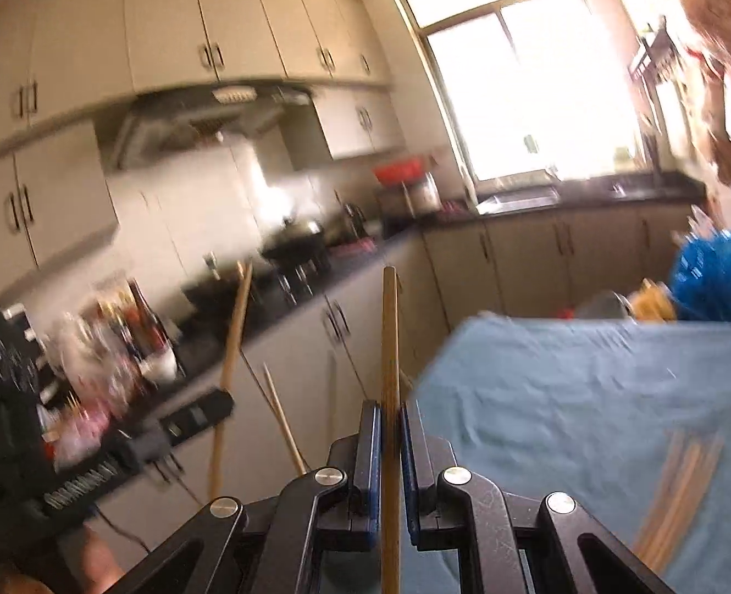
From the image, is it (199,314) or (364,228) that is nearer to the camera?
(199,314)

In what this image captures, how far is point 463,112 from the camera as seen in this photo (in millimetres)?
1880

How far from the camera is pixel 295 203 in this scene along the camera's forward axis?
179.7 centimetres

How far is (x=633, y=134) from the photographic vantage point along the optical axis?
49.21 inches

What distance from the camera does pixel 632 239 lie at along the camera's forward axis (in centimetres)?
107.0

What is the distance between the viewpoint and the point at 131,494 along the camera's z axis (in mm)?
625

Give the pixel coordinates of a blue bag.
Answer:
[715,272]

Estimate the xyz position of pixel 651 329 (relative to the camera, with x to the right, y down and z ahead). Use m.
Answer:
(0.491, 0.045, 0.427)

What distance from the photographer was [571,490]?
0.854ft

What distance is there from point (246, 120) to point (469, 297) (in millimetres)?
1416

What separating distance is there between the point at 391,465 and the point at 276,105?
1.49m

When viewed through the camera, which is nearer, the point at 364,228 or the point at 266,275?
the point at 266,275

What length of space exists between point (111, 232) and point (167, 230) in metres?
0.38

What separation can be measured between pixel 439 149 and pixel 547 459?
205.1cm

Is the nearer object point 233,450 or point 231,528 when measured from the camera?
point 231,528

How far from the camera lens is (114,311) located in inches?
32.38

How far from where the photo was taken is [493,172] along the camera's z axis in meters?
1.94

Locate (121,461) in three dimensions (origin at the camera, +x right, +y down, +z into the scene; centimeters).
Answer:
(-9.6, 6.1, 9.3)
